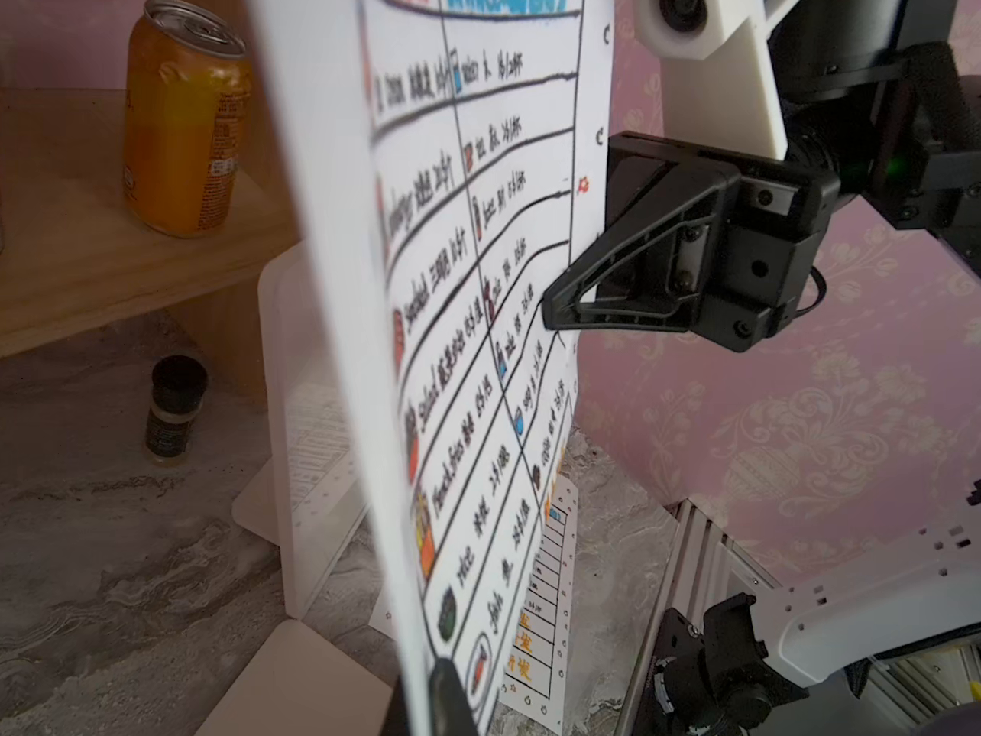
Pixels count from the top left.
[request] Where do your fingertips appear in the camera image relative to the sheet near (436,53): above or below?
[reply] The fingertips appear below the sheet near (436,53) in the camera image.
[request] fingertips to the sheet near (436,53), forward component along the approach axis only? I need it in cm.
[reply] 4.7cm along the approach axis.
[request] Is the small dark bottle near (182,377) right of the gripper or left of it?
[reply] It's left for the small dark bottle near (182,377).
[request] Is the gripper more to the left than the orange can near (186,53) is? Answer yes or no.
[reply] No.
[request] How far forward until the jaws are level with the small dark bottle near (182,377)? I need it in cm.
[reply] Roughly 31.3cm ahead of the tips.
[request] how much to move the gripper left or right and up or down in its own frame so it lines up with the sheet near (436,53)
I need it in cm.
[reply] Move the gripper 0.1cm to the right and 9.7cm up.
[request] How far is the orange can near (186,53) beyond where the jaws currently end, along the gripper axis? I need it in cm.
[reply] That'd be 25.5cm.
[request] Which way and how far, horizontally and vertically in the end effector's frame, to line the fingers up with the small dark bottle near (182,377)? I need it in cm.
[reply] You'd move 19.9cm to the left and 9.1cm down.
